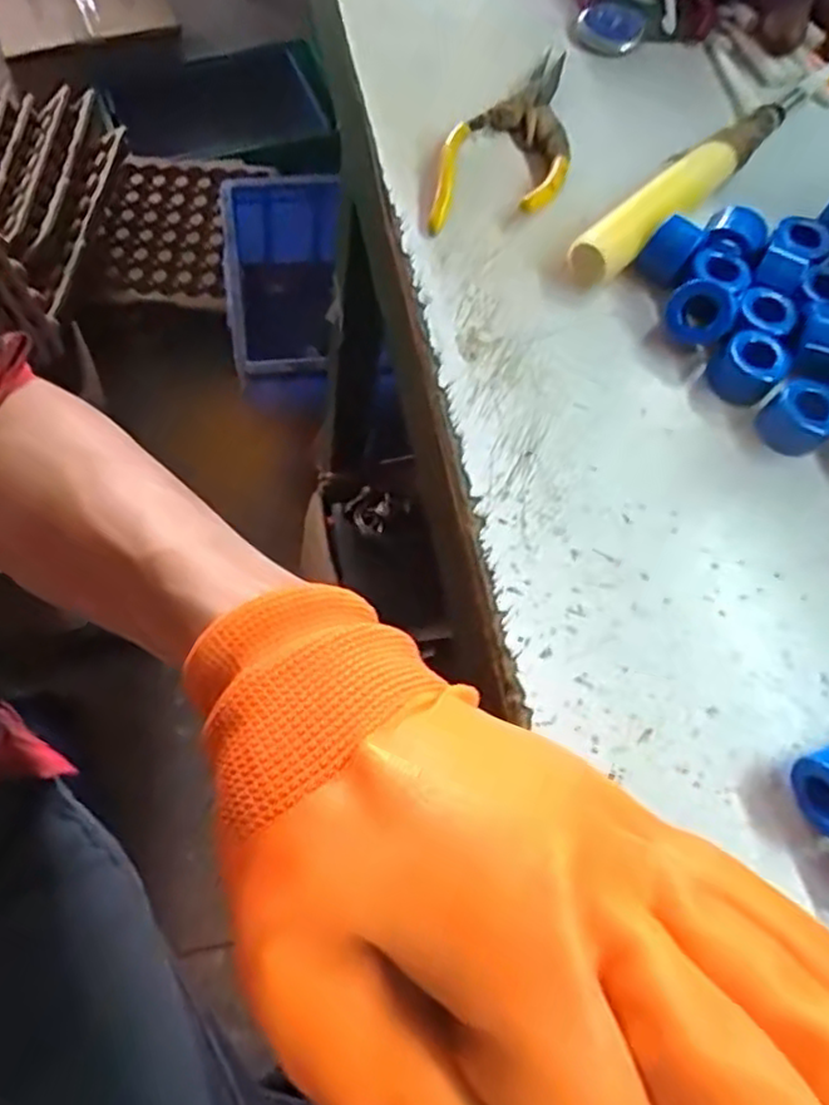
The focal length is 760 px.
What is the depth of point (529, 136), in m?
0.381
